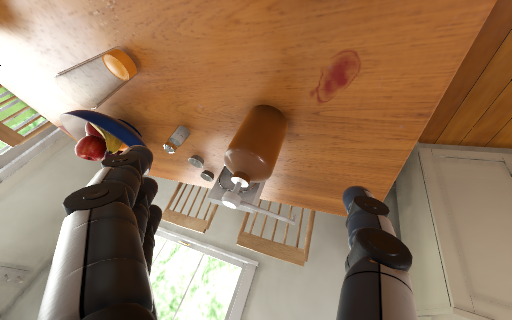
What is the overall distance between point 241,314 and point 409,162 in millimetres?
1426

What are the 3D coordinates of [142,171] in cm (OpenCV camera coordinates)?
(-6.5, 0.7, 10.5)

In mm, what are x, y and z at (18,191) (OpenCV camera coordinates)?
(-1926, 255, 1496)

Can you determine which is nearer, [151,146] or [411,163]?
[151,146]

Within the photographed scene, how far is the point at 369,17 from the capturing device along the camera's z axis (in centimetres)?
22.4

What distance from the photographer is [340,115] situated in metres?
0.339

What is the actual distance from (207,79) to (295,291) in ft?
4.221

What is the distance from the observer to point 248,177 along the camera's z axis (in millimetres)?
317

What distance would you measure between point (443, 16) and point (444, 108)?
1.079m

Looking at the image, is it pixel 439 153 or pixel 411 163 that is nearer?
pixel 439 153

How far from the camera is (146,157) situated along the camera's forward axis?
0.112 metres

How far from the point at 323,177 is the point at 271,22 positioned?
0.375 metres

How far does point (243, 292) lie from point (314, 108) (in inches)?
50.53

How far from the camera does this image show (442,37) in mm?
216

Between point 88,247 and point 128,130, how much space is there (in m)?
0.631

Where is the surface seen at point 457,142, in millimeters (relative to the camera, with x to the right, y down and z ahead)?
(1164, -101, 1066)

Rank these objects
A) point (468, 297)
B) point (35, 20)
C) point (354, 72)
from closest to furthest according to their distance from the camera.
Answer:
1. point (354, 72)
2. point (35, 20)
3. point (468, 297)

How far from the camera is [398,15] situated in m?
0.214

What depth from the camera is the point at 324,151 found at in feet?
1.386

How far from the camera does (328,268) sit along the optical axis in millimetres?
1176

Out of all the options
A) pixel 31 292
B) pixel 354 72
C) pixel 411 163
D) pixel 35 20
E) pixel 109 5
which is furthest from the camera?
pixel 31 292

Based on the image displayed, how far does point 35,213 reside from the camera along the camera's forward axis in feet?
5.238

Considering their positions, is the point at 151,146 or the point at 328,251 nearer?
the point at 151,146
